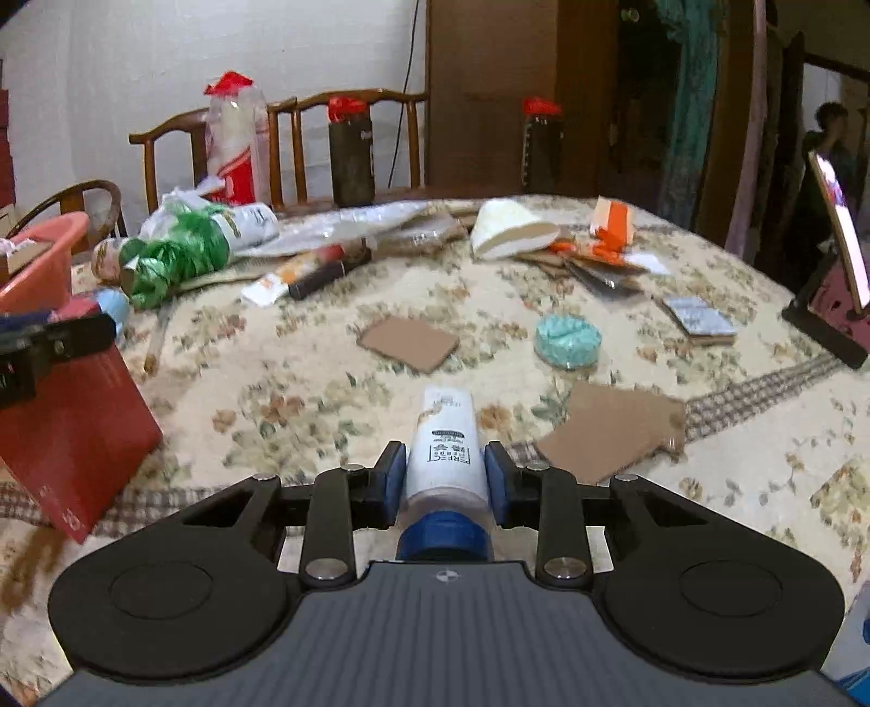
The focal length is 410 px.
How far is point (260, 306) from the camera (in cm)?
32.3
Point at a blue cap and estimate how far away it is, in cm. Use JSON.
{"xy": [443, 535], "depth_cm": 9.5}
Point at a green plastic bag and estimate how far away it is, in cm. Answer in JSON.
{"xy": [174, 255], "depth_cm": 32.8}
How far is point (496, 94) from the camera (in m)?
0.958
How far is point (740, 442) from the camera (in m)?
0.195
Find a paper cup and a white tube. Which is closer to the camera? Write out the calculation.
Paper cup: pixel (511, 229), depth ≈ 38.5 cm
White tube: pixel (446, 451), depth ≈ 12.3 cm
Depths: 12.3 < 38.5
Closer: white tube
